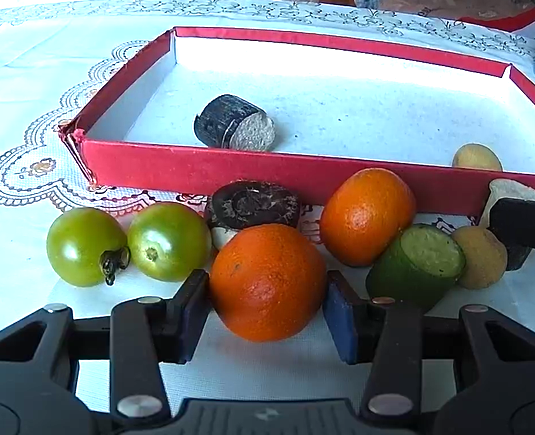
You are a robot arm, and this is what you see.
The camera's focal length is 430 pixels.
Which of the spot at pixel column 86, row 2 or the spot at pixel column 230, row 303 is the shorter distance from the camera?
The spot at pixel column 230, row 303
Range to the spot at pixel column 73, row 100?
Approximately 30.1 cm
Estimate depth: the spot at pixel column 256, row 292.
Approximately 13.1 cm
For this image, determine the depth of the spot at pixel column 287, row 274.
Approximately 13.3 cm
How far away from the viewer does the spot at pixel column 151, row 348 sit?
Approximately 8.1 cm
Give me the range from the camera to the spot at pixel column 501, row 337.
Approximately 8.2 cm
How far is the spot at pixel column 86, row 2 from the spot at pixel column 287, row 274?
Approximately 64.8 cm
